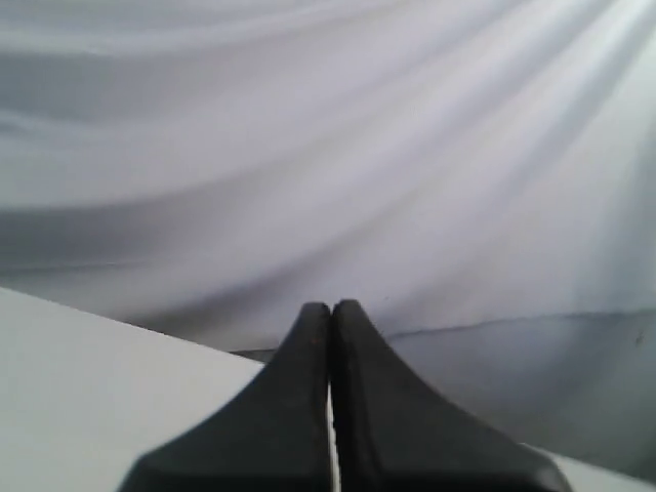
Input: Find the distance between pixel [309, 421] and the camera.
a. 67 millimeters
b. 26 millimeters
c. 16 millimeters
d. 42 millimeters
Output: a. 67 millimeters
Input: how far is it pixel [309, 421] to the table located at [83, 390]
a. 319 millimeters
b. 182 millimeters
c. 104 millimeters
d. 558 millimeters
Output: d. 558 millimeters
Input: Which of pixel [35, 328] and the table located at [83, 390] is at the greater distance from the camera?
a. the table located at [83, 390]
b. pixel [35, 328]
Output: b. pixel [35, 328]
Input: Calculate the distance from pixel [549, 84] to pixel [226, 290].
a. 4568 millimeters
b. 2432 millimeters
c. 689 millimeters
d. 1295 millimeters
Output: c. 689 millimeters
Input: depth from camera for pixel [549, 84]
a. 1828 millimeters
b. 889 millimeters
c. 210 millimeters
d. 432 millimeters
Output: b. 889 millimeters
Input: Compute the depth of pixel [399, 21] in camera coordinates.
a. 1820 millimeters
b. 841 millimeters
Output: b. 841 millimeters
